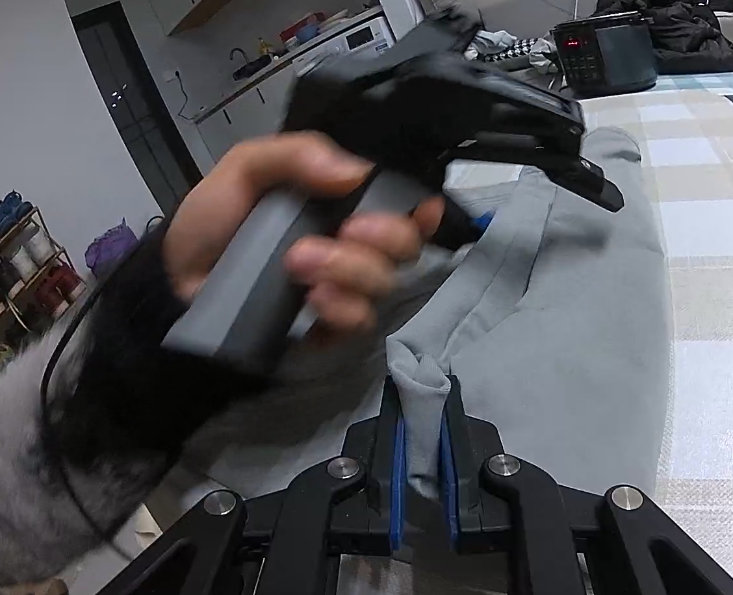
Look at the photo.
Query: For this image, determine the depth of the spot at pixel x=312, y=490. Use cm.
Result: 7.4 cm.
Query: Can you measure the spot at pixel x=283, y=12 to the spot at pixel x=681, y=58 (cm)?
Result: They're about 269.8 cm apart.
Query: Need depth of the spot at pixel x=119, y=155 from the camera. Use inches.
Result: Looks like 73.1 in.
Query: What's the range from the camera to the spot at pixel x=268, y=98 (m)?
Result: Approximately 2.493 m.
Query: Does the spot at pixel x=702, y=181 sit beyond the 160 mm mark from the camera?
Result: Yes
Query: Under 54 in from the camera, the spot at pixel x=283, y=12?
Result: No
